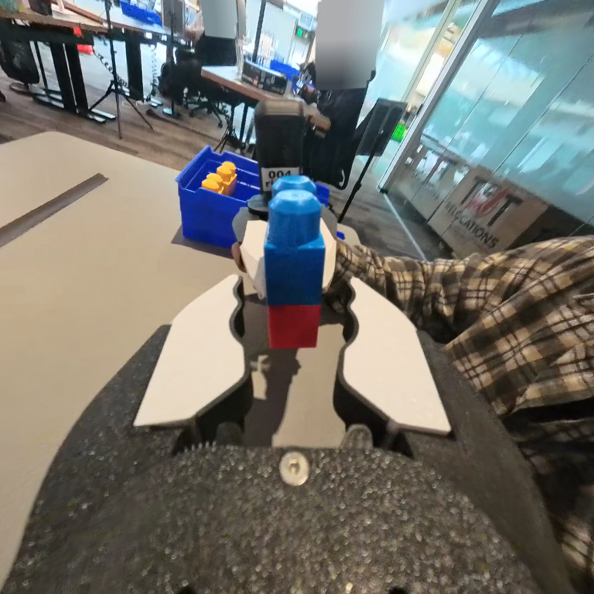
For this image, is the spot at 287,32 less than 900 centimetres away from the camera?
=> yes
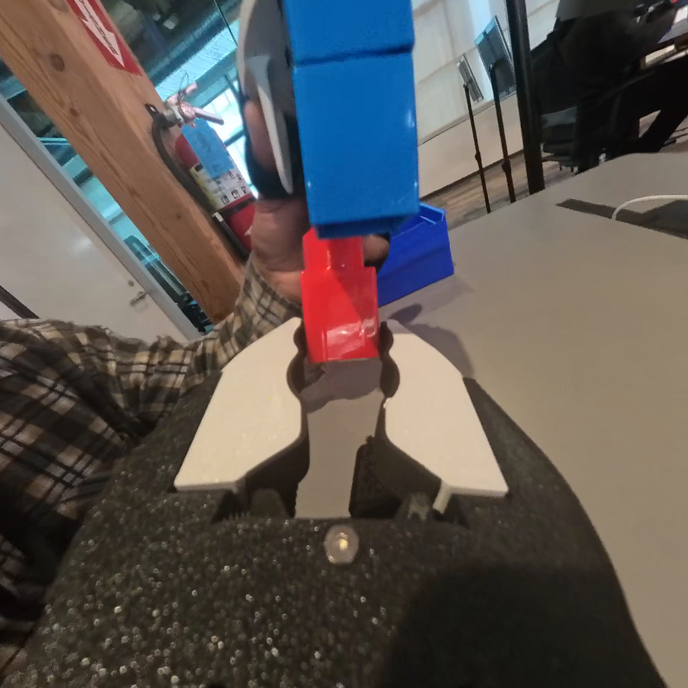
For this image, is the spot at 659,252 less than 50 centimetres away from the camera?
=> yes
